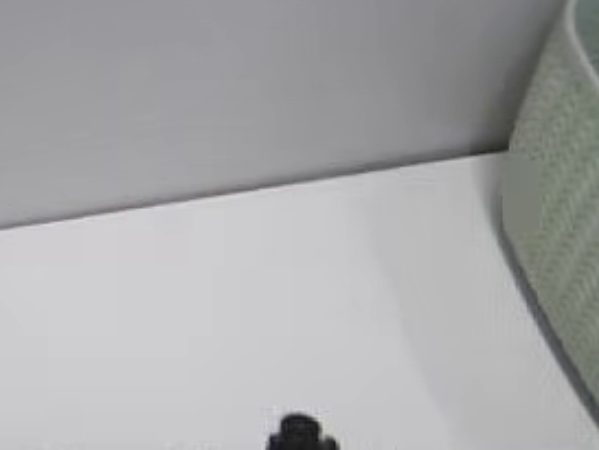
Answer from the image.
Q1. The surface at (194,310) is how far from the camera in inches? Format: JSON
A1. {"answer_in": 15.5}

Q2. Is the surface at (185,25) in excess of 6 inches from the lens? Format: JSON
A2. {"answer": true}

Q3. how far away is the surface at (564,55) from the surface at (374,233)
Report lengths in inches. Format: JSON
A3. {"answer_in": 4.0}

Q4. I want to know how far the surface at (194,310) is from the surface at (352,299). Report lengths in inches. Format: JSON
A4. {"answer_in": 2.5}

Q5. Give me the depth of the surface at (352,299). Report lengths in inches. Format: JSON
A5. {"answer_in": 16.5}

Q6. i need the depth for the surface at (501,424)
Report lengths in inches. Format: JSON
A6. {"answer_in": 15.8}

